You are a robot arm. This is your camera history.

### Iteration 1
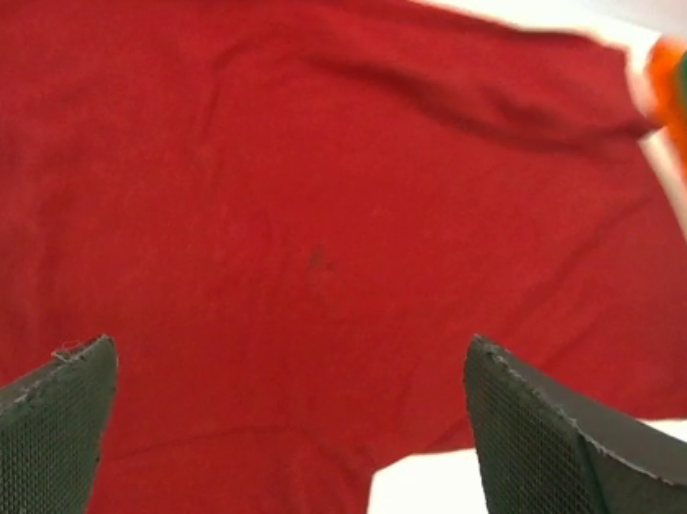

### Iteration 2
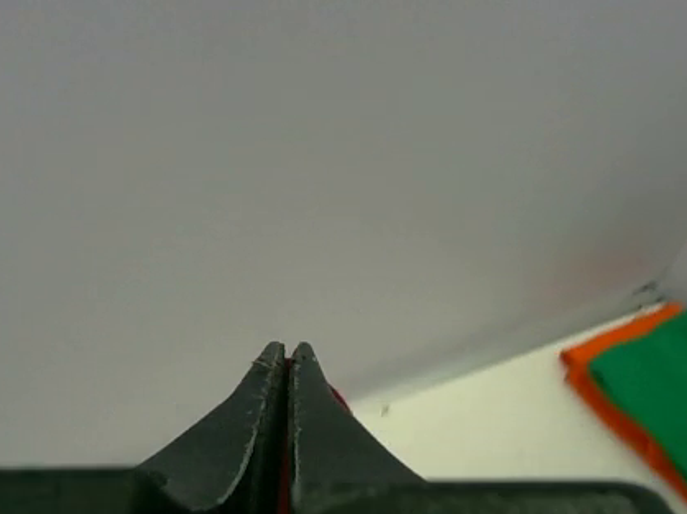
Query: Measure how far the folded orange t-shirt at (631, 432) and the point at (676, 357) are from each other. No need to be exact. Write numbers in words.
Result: Twelve centimetres
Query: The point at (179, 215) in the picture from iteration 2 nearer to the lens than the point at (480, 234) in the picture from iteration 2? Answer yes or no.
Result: Yes
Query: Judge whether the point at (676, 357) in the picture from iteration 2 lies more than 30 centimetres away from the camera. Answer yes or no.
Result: Yes
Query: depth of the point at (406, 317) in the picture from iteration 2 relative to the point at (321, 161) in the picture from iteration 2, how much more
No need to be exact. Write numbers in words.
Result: Twenty centimetres
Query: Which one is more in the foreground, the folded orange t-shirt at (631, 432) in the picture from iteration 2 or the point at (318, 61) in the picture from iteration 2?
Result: The point at (318, 61) in the picture from iteration 2
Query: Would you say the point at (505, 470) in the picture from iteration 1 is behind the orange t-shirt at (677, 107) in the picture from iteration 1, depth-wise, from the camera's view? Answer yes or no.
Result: No
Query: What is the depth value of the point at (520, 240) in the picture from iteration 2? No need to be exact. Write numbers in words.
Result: Seventy-two centimetres
